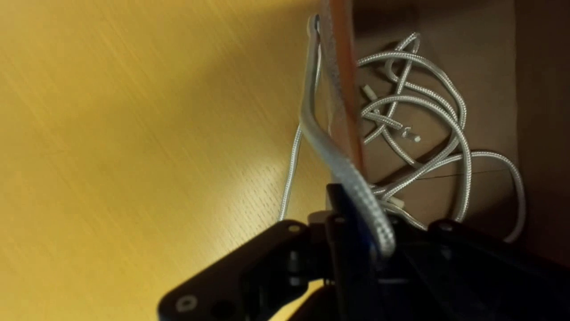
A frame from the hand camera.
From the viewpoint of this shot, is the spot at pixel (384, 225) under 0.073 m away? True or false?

False.

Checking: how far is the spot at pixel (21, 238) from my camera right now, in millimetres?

It's 348 mm away.

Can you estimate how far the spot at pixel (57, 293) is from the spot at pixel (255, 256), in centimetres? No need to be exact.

roughly 36 cm

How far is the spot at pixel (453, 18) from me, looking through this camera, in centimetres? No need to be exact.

I'd say 30 cm.

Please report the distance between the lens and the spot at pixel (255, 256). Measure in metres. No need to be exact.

Looks like 0.10 m.

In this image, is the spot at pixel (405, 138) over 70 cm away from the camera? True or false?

False.

